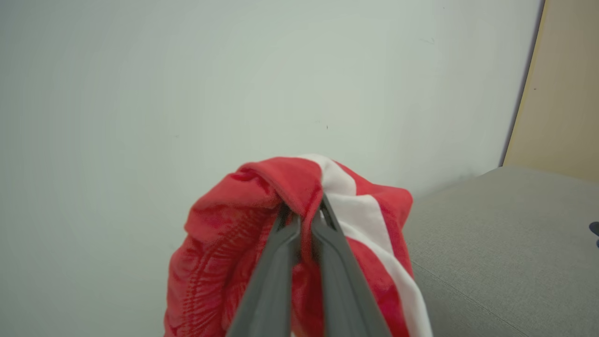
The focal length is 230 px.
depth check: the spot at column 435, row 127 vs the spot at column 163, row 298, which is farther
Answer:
The spot at column 435, row 127
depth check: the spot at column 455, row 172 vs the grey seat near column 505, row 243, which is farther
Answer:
The spot at column 455, row 172
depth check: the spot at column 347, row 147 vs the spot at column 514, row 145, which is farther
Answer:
The spot at column 514, row 145
